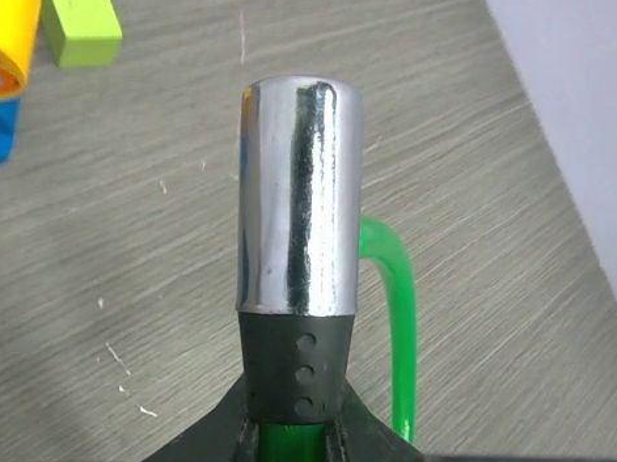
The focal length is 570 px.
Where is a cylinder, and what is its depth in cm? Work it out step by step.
Pixel: (303, 110)
Edges: (298, 316), (302, 77)
Size in pixels = √((302 − 298)² + (316 − 77)²) = 239 px
Actual size ≈ 3.8 cm
Distance = focal length × actual size ÷ size in pixels = 570 × 3.8 ÷ 239 = 9.1 cm
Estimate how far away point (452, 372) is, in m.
0.346
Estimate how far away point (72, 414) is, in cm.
22.8
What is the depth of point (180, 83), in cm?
28.0
